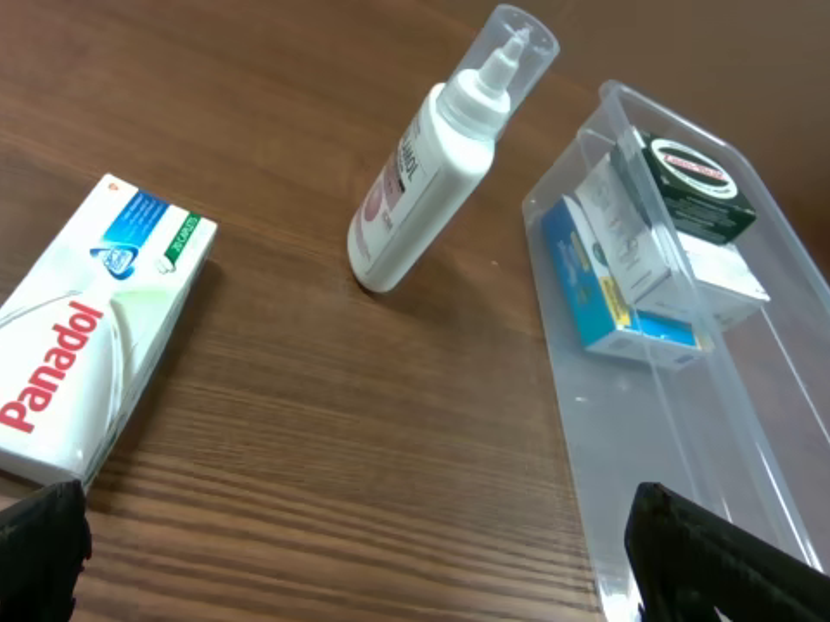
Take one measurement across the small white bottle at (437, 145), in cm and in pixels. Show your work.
True size ≈ 4.0 cm
Edge pixels: (408, 127), (484, 174)
Size in the image = √((484 − 408)² + (174 − 127)²) = 89 px
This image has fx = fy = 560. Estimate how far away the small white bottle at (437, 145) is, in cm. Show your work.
Depth = focal length × true size ÷ size in the image = 560 × 4.0 ÷ 89 = 25.2 cm
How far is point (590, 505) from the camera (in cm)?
27.3
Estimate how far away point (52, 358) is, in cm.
18.5
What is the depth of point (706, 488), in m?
0.219
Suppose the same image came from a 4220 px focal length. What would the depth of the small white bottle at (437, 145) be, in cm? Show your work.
Depth = focal length × true size ÷ size in the image = 4220 × 4.0 ÷ 89 = 189.7 cm
